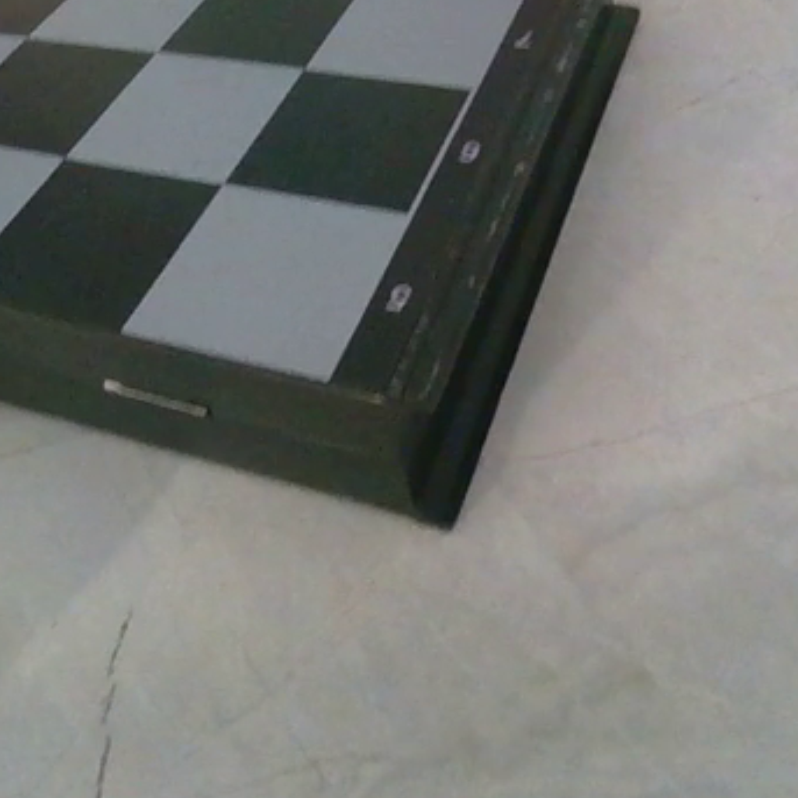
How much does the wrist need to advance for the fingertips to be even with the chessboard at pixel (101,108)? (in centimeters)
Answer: 14.0
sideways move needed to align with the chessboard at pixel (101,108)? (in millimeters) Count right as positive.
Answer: -68
